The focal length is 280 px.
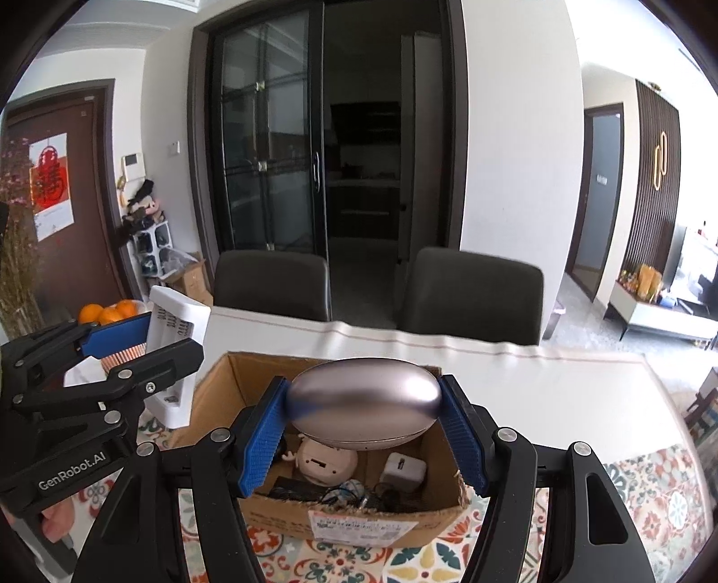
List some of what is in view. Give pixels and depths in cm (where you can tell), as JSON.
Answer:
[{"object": "white plug adapter", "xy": [404, 471], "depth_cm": 25.7}, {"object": "pale round toy", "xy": [326, 462], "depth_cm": 28.3}, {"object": "open cardboard box", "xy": [225, 386], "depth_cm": 27.1}, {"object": "patterned tablecloth", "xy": [651, 507]}, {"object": "white table", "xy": [539, 372], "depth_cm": 44.8}, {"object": "smooth silver oval case", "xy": [364, 406], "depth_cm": 9.5}]

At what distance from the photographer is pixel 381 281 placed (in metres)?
2.438

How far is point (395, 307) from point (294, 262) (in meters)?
1.287

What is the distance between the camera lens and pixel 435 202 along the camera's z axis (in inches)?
54.68

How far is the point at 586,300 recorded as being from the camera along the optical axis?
221.5 cm

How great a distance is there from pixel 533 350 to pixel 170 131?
2.183m

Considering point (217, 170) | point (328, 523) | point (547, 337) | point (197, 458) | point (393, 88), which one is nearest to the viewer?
point (197, 458)

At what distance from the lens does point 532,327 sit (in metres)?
0.633

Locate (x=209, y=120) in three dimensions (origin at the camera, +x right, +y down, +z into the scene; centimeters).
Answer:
(-96.0, -118.2, 123.4)

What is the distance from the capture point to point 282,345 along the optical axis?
53.8cm

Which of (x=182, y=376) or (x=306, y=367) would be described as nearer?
(x=182, y=376)

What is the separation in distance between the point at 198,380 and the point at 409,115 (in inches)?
58.99

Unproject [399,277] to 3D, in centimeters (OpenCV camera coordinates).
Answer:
(22.6, -19.4, 171.3)

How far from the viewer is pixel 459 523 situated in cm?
23.7

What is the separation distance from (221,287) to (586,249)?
3.891 m

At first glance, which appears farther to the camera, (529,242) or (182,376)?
(529,242)

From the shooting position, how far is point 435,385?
0.329 ft

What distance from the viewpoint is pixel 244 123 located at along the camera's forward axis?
1.242 metres
